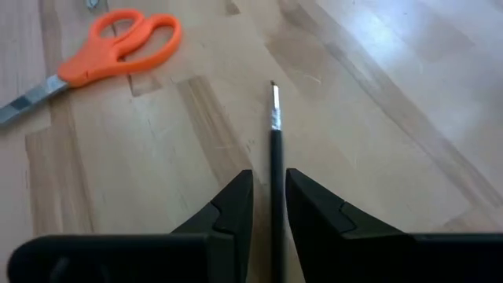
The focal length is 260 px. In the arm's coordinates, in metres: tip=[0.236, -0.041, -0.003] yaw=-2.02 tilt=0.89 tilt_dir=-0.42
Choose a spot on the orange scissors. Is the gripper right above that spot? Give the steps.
Orange scissors: pixel (95, 64)
Spot straight below the gripper: (273, 193)
Gap right in the picture ≈ -0.100 m
Gap up in the picture ≈ 0.073 m
Picture right, in the arm's axes = (cos(yaw), sin(yaw)) = (cos(-2.02), sin(-2.02)) = (-0.434, -0.901)
Picture up, in the arm's axes = (-sin(yaw), cos(yaw)) = (0.901, -0.434)
Move = gap right × picture right + gap up × picture up = -0.100 × (-0.434, -0.901) + 0.073 × (0.901, -0.434) = (0.109, 0.058) m
New position = tip + move = (0.236, -0.041) + (0.109, 0.058) = (0.345, 0.017) m
Distance to move = √(0.109² + 0.058²) = 0.123 m
Lined up (within 0.02 m)? 0.123 ≥ 0.02, so no
